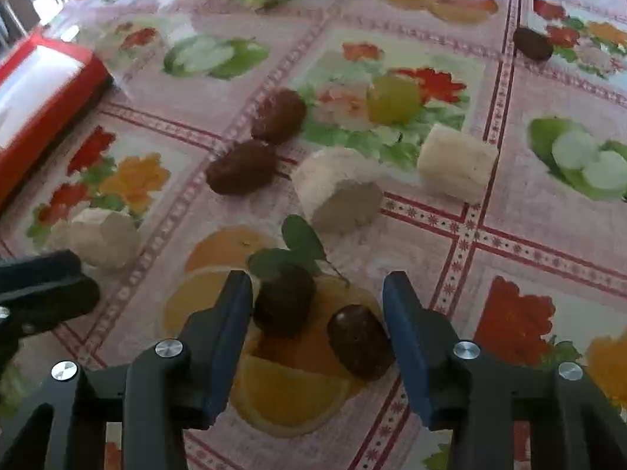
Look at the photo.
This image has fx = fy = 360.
Q: Does the green grape @ column 392, row 95 stretch wider than 1 centimetre? Write 1 for yes and 0 for no.
A: 1
Q: Quick one: the green grape @ column 392, row 95 or the dark fruit @ column 360, row 343, which is farther out from the camera?
A: The green grape.
